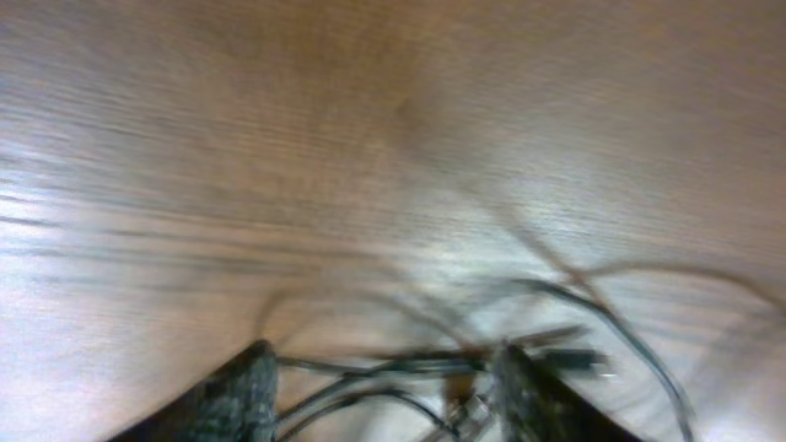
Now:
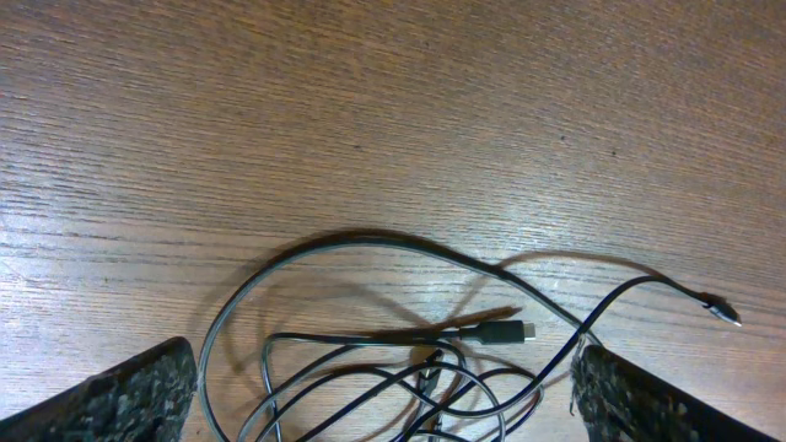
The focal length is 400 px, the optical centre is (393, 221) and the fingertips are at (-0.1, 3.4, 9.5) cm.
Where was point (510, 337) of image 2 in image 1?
[575, 366]
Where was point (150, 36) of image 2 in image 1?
out of view
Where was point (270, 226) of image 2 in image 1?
[271, 215]
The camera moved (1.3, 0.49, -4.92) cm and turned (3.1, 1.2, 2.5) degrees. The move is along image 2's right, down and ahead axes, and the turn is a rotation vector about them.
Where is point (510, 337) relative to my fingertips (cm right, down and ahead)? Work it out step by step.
Same point in image 1: (575, 366)
Lens distortion: small
With the camera's turn undone = (575, 366) rotated by (-3.1, -1.2, -2.5) degrees = (575, 381)
Shift in x = 575 - 510 = 65 px
Pixels from centre = 575 - 393 = 182 px
Depth = (focal length × move right - pixels from centre × move ahead) / shift = (400 × 1.3 - 182 × (-4.92)) / 65 = (520 - (-895.44)) / 65 = 1415.44 / 65 = 21.8 cm
Right of the camera = (x - centre x) × depth / focal length = (510 - 393) × 21.8 / 400 = 6.4 cm
Down from the camera = (y - centre y) × depth / focal length = (337 - 221) × 21.8 / 400 = 6.3 cm
From the fingertips = (right, down, depth) - fingertips = (6.4, 6.3, 21.8) - (-0.1, 3.4, 9.5) = (6.5, 2.9, 12.3) cm
Is that point where the fingertips would close? no
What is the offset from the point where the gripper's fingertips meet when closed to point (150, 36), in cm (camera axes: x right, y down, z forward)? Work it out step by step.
Same point in image 1: out of view, so can't triangulate
Depth ≈ 12.6 cm
Right of the camera ≈ -7.8 cm
Down from the camera ≈ -5.9 cm
From the fingertips = (right, down, depth) - fingertips = (-7.8, -5.9, 12.6) - (-0.1, 3.4, 9.5) = (-7.7, -9.3, 3.1) cm
Is that point where the fingertips would close? no
